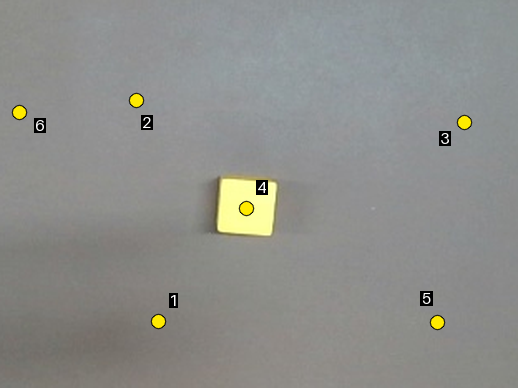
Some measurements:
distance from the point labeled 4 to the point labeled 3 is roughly 22.7 cm
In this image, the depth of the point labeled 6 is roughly 60.3 cm.
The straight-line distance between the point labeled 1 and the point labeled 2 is 21.8 cm.
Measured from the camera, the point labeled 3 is 64.1 cm away.
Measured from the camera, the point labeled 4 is 58.5 cm away.
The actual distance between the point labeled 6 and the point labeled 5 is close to 46.1 cm.
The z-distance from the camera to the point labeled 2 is 61.2 cm.
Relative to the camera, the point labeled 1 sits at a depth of 63.3 cm.
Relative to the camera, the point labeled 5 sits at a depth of 65.8 cm.
